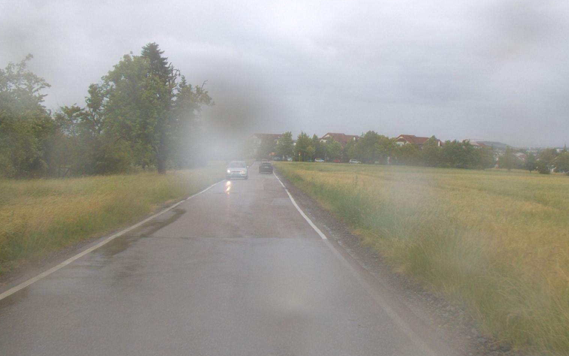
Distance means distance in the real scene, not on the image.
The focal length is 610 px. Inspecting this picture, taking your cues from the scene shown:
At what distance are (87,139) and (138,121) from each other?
14.7m

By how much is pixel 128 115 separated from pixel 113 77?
4613mm

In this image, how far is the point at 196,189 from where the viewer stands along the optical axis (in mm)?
31604

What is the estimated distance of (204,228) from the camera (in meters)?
14.4

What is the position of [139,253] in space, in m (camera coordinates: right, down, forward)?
(-2.48, 1.23, 10.48)

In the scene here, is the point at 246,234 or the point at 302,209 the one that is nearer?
the point at 246,234

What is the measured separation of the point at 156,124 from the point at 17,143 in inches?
1095

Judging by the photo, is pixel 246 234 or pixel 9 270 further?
pixel 246 234

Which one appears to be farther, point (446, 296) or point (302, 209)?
point (302, 209)

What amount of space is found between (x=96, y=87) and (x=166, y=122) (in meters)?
7.40

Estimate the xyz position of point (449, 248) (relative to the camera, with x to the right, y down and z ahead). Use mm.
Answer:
(2096, 854, 7667)

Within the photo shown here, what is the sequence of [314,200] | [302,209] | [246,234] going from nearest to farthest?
[246,234], [302,209], [314,200]

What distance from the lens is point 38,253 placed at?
32.1 ft

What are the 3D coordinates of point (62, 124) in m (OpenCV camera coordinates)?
(-20.00, -4.64, 54.85)

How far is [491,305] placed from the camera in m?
6.21

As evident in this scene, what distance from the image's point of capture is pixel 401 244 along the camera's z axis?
956 centimetres

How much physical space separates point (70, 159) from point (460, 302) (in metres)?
49.8

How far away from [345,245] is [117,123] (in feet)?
112

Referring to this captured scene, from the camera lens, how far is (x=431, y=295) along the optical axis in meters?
7.43

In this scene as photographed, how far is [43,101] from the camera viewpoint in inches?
2193

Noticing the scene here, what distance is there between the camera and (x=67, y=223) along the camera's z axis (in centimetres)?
1208

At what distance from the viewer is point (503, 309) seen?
19.4 feet

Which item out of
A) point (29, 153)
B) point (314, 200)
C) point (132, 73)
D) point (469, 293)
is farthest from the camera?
point (132, 73)
